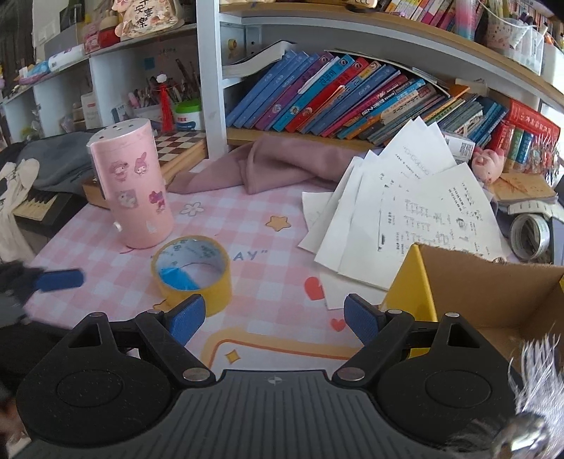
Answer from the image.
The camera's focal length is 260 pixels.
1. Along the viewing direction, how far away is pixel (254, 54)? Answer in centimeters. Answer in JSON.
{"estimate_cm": 43.3}
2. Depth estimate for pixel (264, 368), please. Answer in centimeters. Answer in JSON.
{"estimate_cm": 22.6}
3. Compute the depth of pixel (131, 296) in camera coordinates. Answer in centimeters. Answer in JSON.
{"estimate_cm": 28.0}
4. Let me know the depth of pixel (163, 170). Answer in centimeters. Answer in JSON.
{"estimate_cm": 43.8}
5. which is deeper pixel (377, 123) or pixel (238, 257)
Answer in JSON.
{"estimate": "pixel (377, 123)"}
